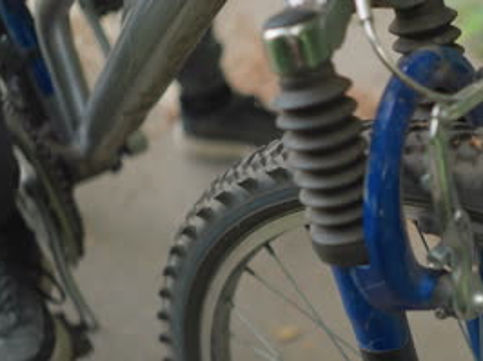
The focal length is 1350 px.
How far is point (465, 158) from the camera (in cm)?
83.6
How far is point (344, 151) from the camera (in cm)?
82.4
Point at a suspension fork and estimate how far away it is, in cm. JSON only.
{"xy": [385, 236], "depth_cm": 82.1}
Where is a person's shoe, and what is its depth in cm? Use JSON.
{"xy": [229, 127], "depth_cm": 175.5}
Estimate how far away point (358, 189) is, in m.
0.83
